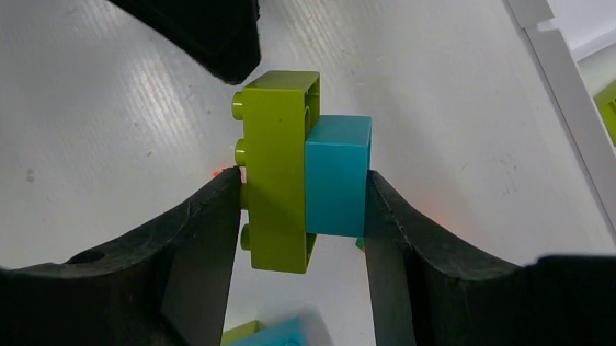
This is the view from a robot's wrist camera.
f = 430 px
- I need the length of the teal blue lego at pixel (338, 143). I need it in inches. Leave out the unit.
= 1.6
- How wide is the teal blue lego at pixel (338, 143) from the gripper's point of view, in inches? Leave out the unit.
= 0.7
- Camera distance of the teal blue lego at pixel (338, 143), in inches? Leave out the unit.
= 5.1
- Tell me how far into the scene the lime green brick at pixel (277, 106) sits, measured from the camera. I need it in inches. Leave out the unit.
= 5.1
